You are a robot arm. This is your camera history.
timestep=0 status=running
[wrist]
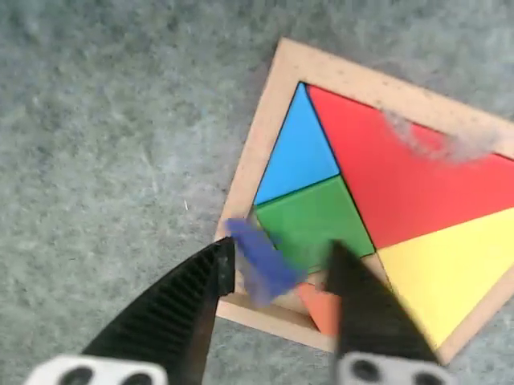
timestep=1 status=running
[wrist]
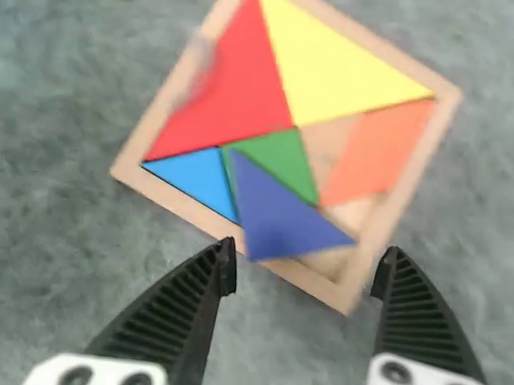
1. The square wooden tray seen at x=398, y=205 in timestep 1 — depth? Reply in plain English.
Measured from the camera, the square wooden tray seen at x=398, y=205 in timestep 1 is 0.17 meters away.
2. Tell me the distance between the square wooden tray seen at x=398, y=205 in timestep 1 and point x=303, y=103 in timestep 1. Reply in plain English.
The Euclidean distance from the square wooden tray seen at x=398, y=205 in timestep 1 to point x=303, y=103 in timestep 1 measures 0.06 meters.
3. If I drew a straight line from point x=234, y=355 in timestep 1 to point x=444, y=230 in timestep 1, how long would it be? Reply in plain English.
Going straight from point x=234, y=355 in timestep 1 to point x=444, y=230 in timestep 1 covers 0.12 meters.
